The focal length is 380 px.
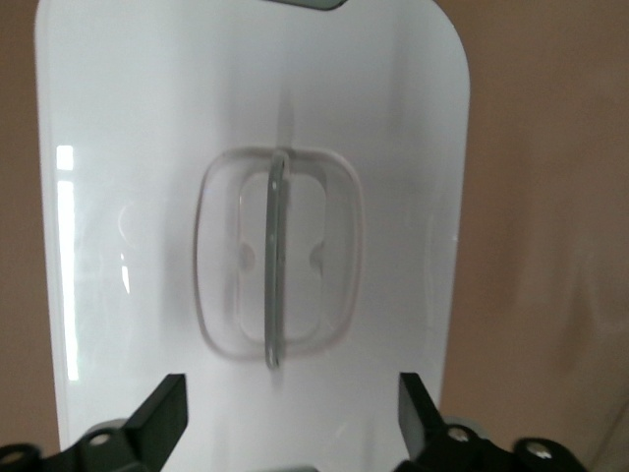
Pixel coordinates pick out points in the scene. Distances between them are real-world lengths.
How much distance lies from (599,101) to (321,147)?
41.2cm

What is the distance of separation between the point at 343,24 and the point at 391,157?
8.4 cm

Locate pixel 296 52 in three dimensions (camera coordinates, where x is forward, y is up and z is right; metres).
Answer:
(0.219, 0.108, -0.012)

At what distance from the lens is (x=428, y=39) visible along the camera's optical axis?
9.45 inches

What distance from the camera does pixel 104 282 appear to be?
0.668 feet

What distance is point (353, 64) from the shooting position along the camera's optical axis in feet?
0.752

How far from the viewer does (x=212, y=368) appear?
8.99 inches

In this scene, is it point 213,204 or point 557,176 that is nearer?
point 213,204

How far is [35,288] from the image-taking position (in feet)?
1.046

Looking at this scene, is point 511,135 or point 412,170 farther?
point 511,135

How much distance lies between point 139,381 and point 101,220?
9.3 cm

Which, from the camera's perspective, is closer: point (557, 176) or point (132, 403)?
point (132, 403)

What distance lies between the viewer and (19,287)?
31.4 cm

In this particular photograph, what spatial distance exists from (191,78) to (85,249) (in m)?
0.107

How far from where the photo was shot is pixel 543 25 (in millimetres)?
415

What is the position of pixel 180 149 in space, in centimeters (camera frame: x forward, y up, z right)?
(20.7, 4.9, -7.5)

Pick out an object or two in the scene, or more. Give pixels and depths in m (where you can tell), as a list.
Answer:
- white lid [118,148]: 0.198 m
- clear handle [277,257]

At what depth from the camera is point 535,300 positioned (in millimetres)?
470
